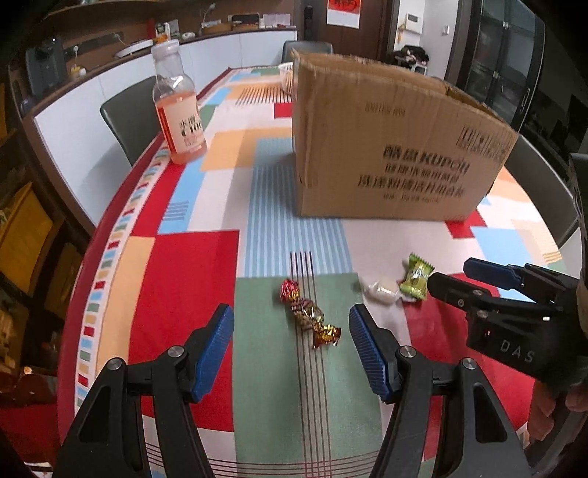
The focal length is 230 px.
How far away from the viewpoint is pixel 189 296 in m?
0.184

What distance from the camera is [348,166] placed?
0.580 feet

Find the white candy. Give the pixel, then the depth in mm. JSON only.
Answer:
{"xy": [380, 291], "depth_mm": 181}

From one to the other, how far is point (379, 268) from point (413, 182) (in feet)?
0.296

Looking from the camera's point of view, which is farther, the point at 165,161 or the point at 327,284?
the point at 165,161

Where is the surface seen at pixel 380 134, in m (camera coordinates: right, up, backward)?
(0.069, 0.089, -0.149)

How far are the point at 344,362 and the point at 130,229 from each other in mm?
270

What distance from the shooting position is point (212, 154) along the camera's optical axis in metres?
0.314

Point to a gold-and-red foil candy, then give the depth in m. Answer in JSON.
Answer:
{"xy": [309, 314], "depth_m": 0.164}

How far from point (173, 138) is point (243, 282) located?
9.41 inches

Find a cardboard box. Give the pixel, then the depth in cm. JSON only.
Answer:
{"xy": [390, 147], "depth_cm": 15.8}

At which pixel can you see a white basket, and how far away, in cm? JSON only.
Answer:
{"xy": [287, 75], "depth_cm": 43.9}

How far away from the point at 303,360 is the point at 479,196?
10.42 inches

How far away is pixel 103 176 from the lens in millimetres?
672

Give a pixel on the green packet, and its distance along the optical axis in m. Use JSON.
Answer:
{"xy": [415, 278], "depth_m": 0.182}

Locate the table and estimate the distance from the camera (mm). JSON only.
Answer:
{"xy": [191, 276], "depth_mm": 195}

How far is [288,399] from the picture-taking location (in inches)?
5.50

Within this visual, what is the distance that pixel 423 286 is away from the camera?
0.586 feet

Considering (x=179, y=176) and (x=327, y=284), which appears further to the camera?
(x=179, y=176)

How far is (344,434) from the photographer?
4.79 inches

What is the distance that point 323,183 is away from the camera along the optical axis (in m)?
0.193

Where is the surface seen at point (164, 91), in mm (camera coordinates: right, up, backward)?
(-170, 211, -209)

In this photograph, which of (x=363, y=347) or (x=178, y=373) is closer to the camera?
(x=178, y=373)
